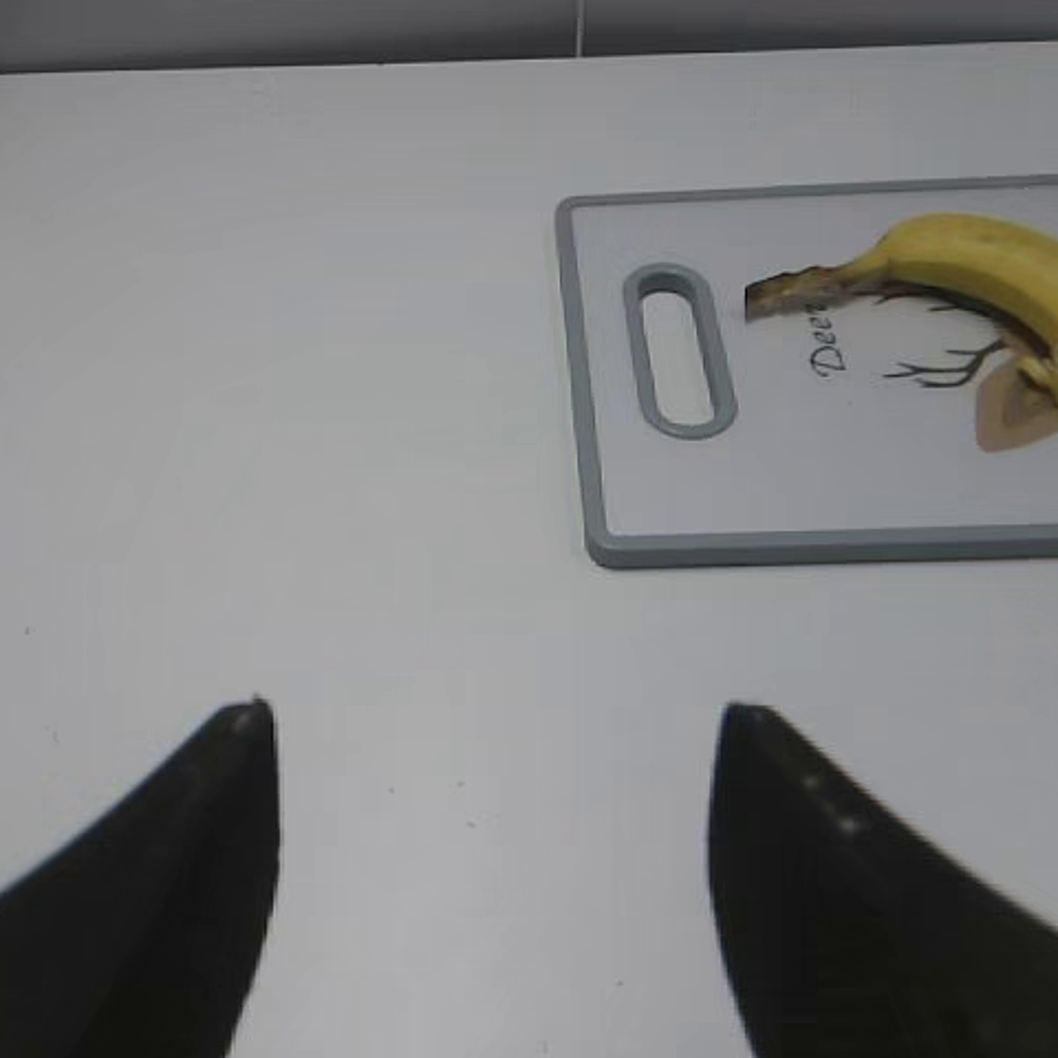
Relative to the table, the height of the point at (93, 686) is 0.000 metres.
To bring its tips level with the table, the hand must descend 0.217 metres.
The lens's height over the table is 0.329 metres.
